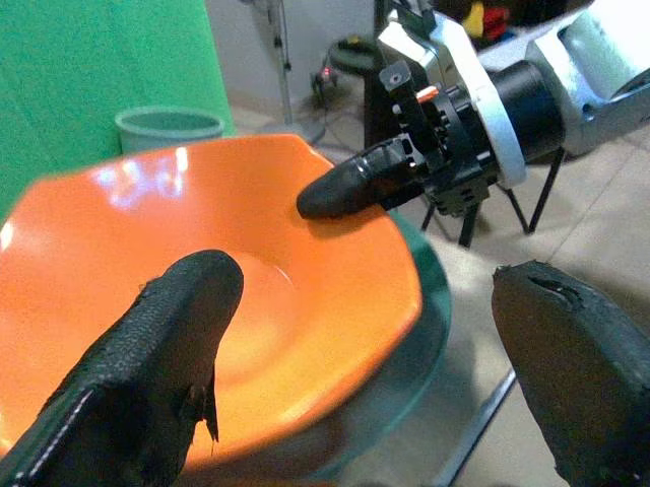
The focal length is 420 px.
How far away from the viewer does the spot at pixel (394, 65) sit?
(A) 1.9 centimetres
(B) 17.5 centimetres
(C) 4.0 centimetres
(D) 8.4 centimetres

B

Okay, how far behind the spot at pixel (539, 149) does the spot at pixel (80, 137) sit?
(A) 39.0 centimetres
(B) 13.9 centimetres
(C) 19.6 centimetres
(D) 27.7 centimetres

B

Relative to the camera, is the spot at pixel (472, 415) farther off than the spot at pixel (605, 304)?
(A) No
(B) Yes

B

